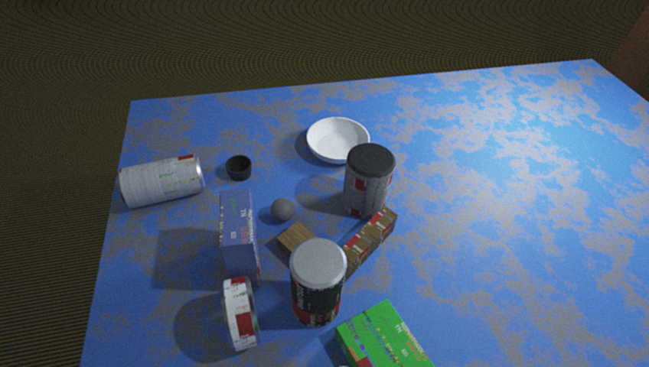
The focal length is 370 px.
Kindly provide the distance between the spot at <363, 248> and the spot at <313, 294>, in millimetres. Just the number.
132
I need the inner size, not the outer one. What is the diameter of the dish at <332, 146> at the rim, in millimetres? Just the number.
115
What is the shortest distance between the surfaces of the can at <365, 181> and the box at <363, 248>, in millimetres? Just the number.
11
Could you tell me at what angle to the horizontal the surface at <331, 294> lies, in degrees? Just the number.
90
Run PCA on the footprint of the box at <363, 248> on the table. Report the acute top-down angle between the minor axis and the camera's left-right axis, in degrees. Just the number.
39
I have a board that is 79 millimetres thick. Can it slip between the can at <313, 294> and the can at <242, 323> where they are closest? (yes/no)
no
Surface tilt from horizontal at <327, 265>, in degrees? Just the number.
0
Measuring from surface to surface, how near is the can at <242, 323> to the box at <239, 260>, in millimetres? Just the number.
6
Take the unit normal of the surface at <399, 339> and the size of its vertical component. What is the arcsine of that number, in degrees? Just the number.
90
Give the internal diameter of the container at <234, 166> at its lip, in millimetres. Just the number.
41
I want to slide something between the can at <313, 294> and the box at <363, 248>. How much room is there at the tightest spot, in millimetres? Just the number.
5
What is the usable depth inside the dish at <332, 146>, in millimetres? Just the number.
27
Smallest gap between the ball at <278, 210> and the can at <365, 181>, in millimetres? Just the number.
82
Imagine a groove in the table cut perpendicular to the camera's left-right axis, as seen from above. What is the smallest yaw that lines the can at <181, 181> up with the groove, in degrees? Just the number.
67
